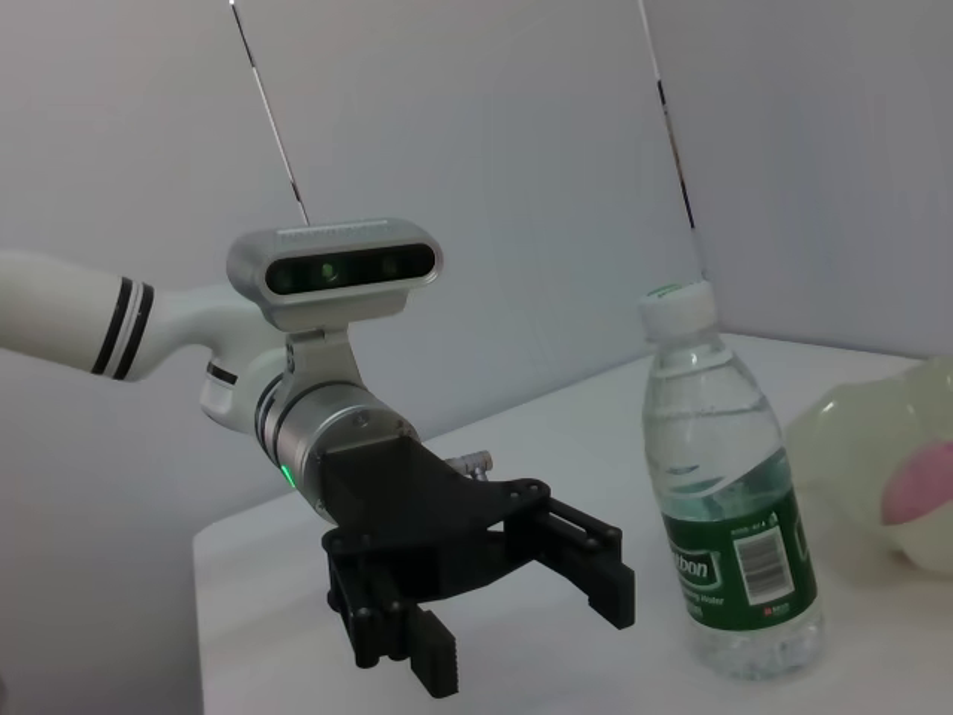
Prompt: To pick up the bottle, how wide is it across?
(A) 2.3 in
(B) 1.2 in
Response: A

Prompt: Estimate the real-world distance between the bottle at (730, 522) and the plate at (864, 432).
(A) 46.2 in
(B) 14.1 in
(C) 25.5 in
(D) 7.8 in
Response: D

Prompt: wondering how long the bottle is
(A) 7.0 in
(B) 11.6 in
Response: A

